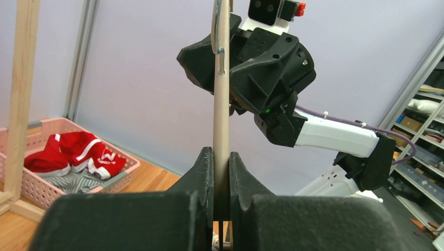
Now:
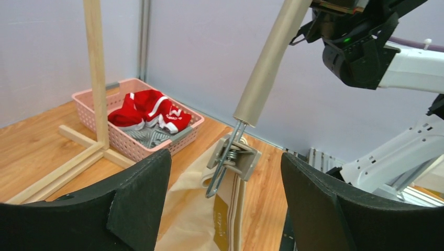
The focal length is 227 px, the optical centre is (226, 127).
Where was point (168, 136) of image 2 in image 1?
[98, 182]
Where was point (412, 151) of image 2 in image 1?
[322, 192]
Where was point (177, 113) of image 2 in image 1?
[111, 157]
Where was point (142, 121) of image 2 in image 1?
[68, 165]
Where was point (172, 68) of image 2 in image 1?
[107, 108]
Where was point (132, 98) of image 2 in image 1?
[57, 139]
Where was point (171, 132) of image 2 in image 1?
[102, 177]
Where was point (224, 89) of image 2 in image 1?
[162, 132]
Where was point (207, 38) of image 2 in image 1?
[147, 83]
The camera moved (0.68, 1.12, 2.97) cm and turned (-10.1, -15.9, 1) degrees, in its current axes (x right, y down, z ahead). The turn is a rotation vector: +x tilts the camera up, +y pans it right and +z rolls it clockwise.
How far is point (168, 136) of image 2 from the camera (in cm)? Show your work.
Same point in image 1: (98, 182)
Lens distortion: small
Without the rotation = (98, 182) rotated by (10.1, 15.9, -1) degrees = (174, 139)
Parallax in x = 174 − 168 = 6 px, too small to triangulate
Depth ≈ 58.0 cm
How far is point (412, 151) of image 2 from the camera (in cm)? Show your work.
Same point in image 1: (322, 192)
Lens distortion: small
Without the rotation = (322, 192) rotated by (10.1, 15.9, -1) degrees = (404, 155)
Parallax in x = 404 − 412 = -8 px, too small to triangulate
Depth ≈ 39.0 cm
